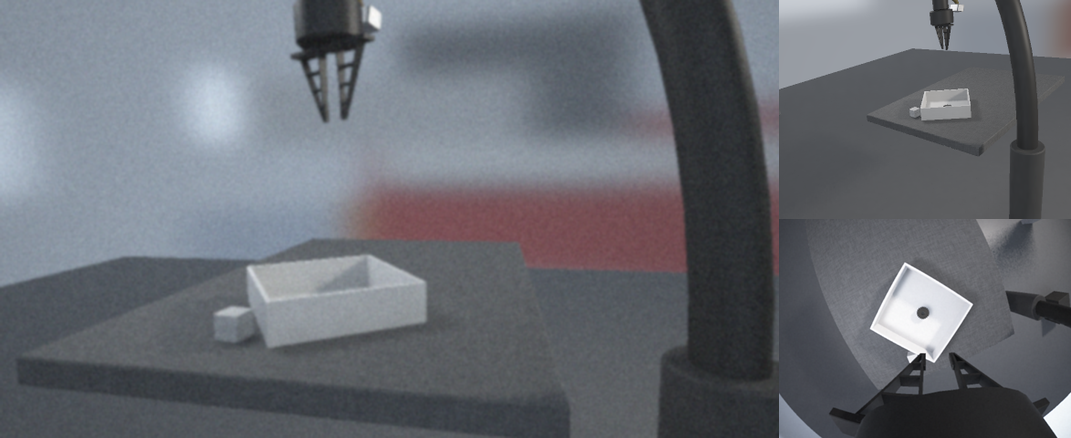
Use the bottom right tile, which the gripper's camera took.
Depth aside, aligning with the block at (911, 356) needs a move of 5.2 centimeters to the left and 11.5 centimeters down.
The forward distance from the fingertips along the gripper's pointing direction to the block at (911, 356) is 20.0 centimeters.
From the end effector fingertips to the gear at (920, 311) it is 21.7 centimeters.
